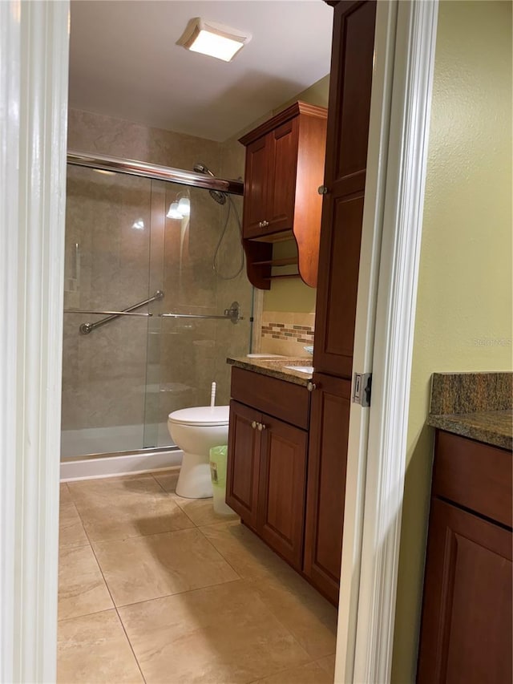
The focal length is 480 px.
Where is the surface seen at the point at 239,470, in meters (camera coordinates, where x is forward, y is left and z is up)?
(2.28, 0.08, -0.61)

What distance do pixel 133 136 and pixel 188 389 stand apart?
6.26 feet

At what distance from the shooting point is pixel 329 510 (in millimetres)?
1653

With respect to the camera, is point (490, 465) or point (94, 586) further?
point (94, 586)

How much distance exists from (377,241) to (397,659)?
1.06m

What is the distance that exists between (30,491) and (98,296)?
9.73ft

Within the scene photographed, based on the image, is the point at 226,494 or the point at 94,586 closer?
the point at 94,586

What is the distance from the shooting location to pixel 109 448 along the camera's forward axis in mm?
3314

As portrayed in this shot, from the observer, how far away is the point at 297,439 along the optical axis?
1845mm

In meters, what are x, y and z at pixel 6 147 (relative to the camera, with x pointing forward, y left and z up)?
(0.70, 0.36, 0.28)

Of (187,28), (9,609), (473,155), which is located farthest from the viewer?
(187,28)

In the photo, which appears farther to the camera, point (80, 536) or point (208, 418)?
point (208, 418)

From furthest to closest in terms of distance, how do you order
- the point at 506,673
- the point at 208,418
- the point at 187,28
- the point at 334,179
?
the point at 208,418, the point at 187,28, the point at 334,179, the point at 506,673

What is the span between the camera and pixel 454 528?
115 cm

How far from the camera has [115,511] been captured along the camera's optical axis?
99.8 inches

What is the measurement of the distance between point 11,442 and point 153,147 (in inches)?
129

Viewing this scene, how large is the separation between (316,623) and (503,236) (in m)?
1.42

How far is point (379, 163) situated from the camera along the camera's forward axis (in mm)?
1134

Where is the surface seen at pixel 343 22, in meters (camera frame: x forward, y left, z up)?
(1.64, -0.30, 1.09)

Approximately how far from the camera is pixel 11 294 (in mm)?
726

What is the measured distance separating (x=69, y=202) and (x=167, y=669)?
116 inches

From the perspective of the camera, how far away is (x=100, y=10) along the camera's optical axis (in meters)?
2.12

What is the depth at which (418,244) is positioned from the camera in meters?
1.14
